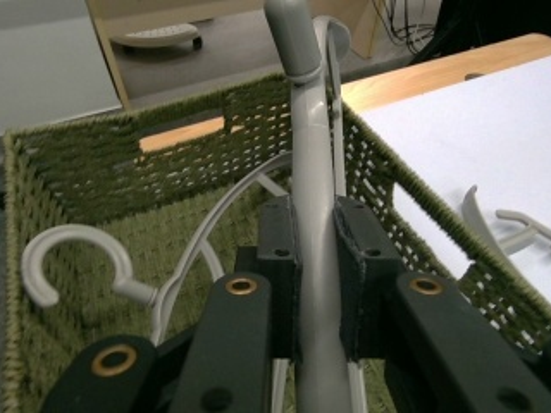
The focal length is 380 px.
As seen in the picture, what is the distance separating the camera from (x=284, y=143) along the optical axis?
1.334 feet

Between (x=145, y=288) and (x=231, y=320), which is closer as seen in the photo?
(x=231, y=320)

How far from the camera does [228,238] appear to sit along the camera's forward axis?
35.6 centimetres

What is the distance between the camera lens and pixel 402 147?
1.511ft

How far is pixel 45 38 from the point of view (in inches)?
44.53

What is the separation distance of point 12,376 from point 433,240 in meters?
0.343

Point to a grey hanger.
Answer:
(310,172)

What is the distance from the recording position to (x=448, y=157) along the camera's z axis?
17.71 inches

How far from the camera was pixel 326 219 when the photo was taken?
3.91 inches

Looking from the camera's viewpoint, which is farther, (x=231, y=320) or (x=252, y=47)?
(x=252, y=47)

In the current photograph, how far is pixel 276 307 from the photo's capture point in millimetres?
80

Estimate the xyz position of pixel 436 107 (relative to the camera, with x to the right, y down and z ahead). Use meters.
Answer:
(0.225, -0.138, 0.519)

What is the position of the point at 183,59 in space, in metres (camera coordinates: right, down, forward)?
(-0.438, -0.701, 1.772)

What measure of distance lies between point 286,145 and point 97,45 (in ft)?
3.650

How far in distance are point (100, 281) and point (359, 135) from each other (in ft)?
0.829

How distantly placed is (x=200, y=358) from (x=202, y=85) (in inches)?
66.95

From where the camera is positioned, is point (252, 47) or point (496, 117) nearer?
point (496, 117)

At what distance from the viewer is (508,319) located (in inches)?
8.52
